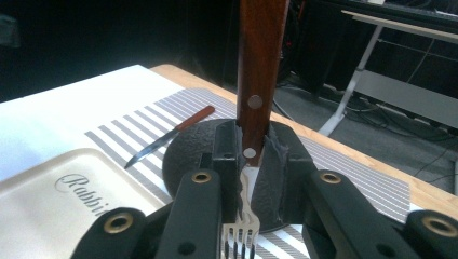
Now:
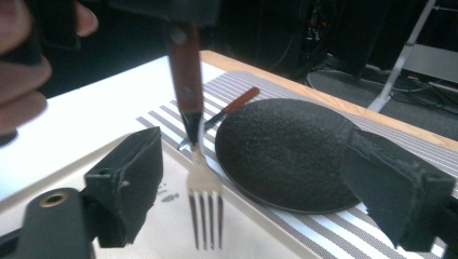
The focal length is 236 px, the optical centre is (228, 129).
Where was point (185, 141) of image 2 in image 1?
[134, 159]
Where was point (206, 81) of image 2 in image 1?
[164, 97]
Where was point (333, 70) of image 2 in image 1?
[295, 87]
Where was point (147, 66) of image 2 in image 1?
[103, 77]
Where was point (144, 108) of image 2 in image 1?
[96, 122]
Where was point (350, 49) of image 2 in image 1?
[310, 69]
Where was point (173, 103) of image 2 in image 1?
[126, 118]
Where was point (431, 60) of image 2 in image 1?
[377, 85]
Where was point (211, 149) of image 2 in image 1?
[159, 167]
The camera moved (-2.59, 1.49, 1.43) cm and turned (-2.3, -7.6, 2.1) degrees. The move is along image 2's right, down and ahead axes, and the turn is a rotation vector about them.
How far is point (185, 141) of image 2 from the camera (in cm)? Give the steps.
In image 1: (134, 159)
Lens distortion: small
Without the rotation = (134, 159) rotated by (2.3, 7.6, -2.1) degrees = (170, 151)
Parallax in x = 170 − 185 = -15 px
Pixels from centre = 170 − 228 = -58 px
Depth = (focal length × move right − pixels from centre × move ahead) / parallax = (236 × (-2.59) − (-58) × 1.43) / (-15) = (-611.24 − (-82.94)) / (-15) = -528.3 / (-15) = 35.2 cm
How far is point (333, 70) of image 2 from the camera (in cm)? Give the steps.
In image 1: (295, 87)
Lens distortion: small
Without the rotation = (295, 87) rotated by (2.3, 7.6, -2.1) degrees = (329, 72)
Parallax in x = 329 − 333 = -4 px, too small to triangulate
Depth by eye ≈ 190.8 cm
